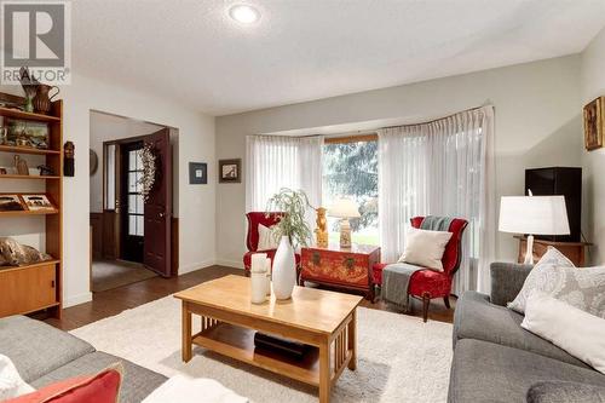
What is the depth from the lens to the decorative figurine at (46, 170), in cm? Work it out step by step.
Edge pixels: (37, 169), (53, 169)
True size across the view ≈ 15.9 cm
Size in the image = 53 − 37 = 16 px
Focal length ≈ 300 px
Depth = focal length × true size ÷ size in the image = 300 × 15.9 ÷ 16 = 298.1 cm
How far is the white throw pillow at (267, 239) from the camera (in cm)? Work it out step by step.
Edge pixels: (261, 224), (261, 251)
True size across the view ≈ 36.4 cm
Size in the image = 251 − 224 = 27 px
Depth = focal length × true size ÷ size in the image = 300 × 36.4 ÷ 27 = 404.4 cm
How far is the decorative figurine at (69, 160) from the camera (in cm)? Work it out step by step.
Edge pixels: (69, 140), (69, 177)
True size across the view ≈ 37.7 cm
Size in the image = 177 − 140 = 37 px
Depth = focal length × true size ÷ size in the image = 300 × 37.7 ÷ 37 = 305.7 cm
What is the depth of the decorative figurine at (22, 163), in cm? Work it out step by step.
Edge pixels: (18, 154), (23, 175)
True size across the view ≈ 19.7 cm
Size in the image = √((23 − 18)² + (175 − 154)²) = 22 px
Depth = focal length × true size ÷ size in the image = 300 × 19.7 ÷ 22 = 268.6 cm
